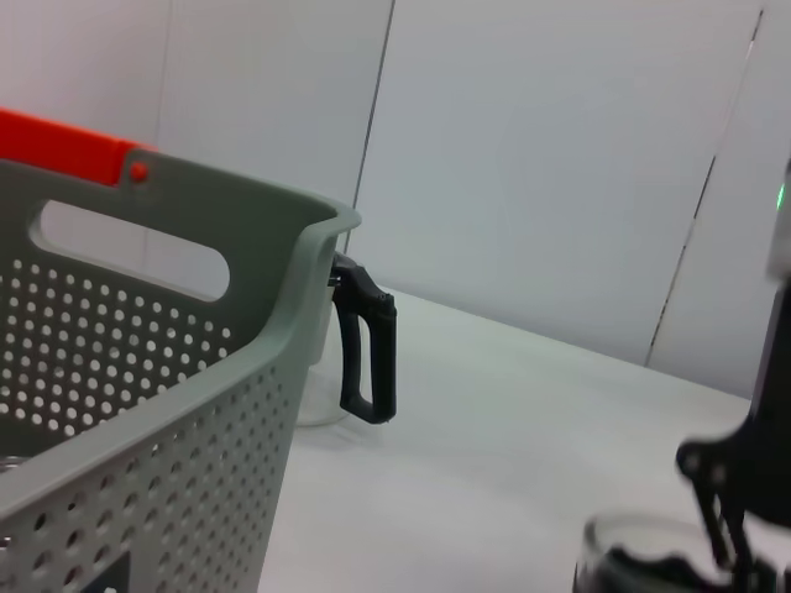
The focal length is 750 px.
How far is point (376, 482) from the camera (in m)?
0.48
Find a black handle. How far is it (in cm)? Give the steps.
Location: (359, 297)
Endpoints: (364, 268), (364, 419)
Apparent span = 419 - 268 = 151 px
Actual span ~ 10.5 cm
Distance = focal length * actual span / apparent span = 750 * 10.5 / 151 = 52.2 cm
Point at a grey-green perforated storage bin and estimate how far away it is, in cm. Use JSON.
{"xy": [150, 499], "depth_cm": 20.4}
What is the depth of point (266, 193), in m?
0.33
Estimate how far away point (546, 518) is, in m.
0.49
